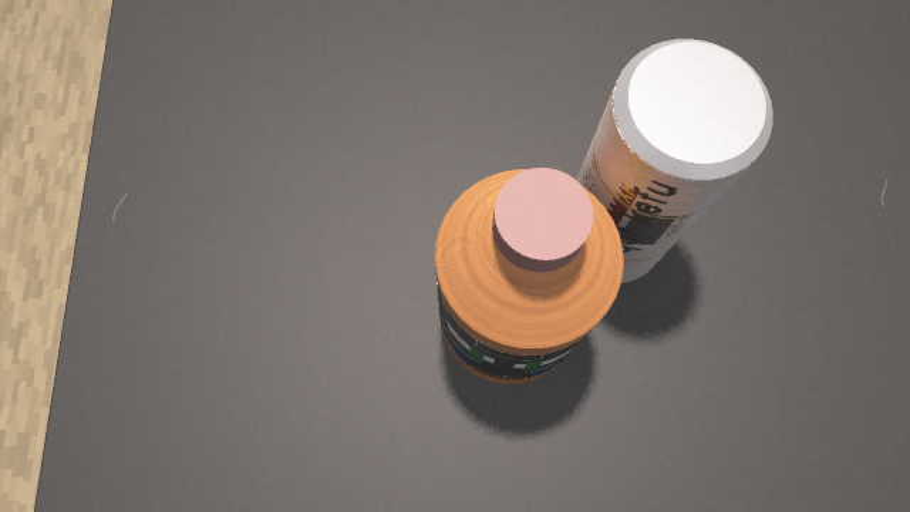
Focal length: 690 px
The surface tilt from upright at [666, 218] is 0°.
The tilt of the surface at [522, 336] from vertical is 37°.
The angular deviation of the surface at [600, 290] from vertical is 37°.
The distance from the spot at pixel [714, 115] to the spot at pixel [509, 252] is 8.2 cm.
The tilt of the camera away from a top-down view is 18°.
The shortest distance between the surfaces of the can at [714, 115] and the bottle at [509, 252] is 0.6 cm.
